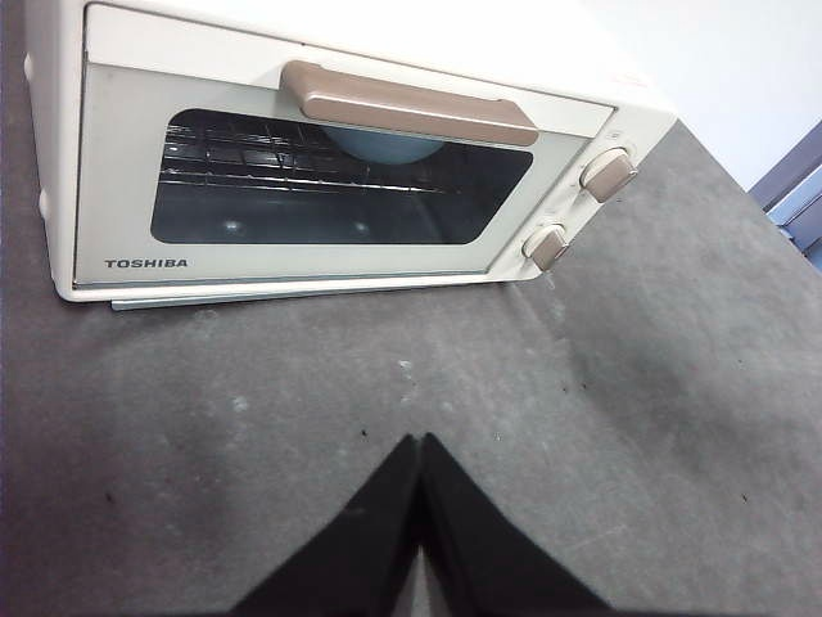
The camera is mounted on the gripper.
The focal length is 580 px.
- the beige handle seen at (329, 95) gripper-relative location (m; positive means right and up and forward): [-0.039, +0.069, +0.154]
